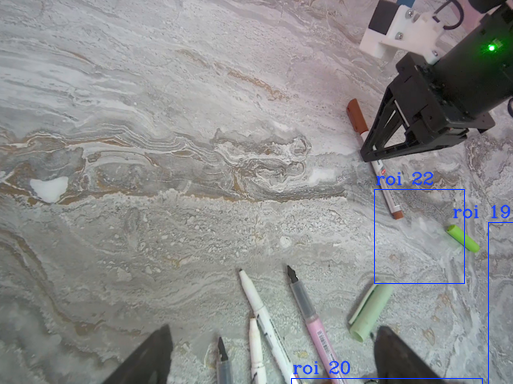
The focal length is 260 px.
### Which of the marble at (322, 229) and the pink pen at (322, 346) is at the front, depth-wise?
The pink pen

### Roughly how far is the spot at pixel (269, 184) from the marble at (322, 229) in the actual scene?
6.4 cm

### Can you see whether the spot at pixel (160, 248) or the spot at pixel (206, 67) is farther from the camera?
The spot at pixel (206, 67)

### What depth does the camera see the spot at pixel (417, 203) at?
29.7 cm

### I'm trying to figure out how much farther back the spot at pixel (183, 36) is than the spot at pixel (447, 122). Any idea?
8.9 cm

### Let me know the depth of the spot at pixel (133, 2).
27.0 cm

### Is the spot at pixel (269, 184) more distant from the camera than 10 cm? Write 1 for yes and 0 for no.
1

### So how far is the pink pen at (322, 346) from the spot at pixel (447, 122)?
18.5 cm

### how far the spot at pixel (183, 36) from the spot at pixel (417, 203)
31.4 cm

